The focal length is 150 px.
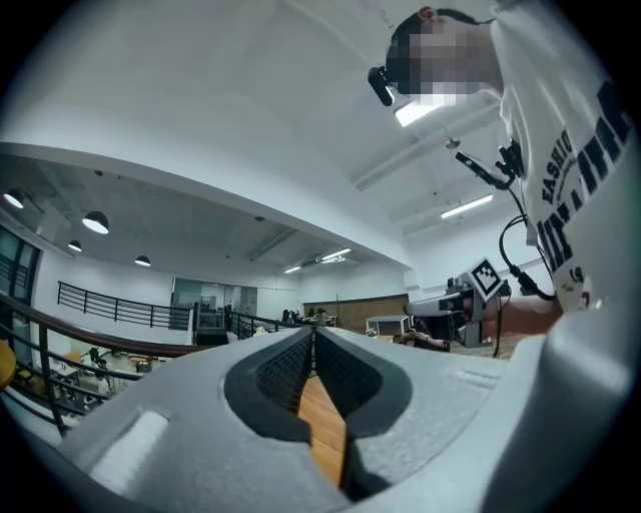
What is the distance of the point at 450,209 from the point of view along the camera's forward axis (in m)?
2.646

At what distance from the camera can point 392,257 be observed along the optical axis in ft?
10.182

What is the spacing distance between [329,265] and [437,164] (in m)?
5.120

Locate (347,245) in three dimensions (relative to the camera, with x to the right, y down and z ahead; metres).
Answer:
(0.453, -0.127, 2.312)

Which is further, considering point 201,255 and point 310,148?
point 201,255

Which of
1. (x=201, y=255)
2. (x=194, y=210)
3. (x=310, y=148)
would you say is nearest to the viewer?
(x=310, y=148)

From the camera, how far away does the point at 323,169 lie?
2231 mm

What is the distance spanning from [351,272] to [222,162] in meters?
5.383

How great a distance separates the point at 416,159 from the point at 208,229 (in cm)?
559.1

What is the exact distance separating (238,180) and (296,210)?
0.645 metres

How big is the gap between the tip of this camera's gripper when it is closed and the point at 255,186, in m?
1.498

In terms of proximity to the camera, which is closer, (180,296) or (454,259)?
(454,259)

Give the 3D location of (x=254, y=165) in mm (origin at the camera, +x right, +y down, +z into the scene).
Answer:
(-643, -907, 1361)

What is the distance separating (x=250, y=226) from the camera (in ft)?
14.005

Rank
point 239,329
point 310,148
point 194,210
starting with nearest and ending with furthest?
point 310,148, point 194,210, point 239,329

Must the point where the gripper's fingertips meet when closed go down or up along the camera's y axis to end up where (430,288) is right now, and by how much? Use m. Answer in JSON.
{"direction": "down", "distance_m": 0.958}

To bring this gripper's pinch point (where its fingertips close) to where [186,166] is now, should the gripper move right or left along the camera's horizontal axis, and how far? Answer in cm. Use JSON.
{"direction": "left", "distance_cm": 104.8}

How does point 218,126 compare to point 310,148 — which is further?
point 310,148

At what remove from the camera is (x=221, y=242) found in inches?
195.96

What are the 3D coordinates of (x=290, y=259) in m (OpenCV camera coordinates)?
(-1.169, 0.212, 6.539)

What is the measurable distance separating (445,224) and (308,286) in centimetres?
572.7

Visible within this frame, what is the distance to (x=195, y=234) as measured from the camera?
14.067 ft

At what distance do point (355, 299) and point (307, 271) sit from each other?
2.588 m

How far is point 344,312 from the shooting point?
573.2 centimetres

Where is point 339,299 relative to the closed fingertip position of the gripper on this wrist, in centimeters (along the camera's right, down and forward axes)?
(85.2, 176.8, 583.8)

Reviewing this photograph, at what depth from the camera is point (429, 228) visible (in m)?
4.051

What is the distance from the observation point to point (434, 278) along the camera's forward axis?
380.0 cm
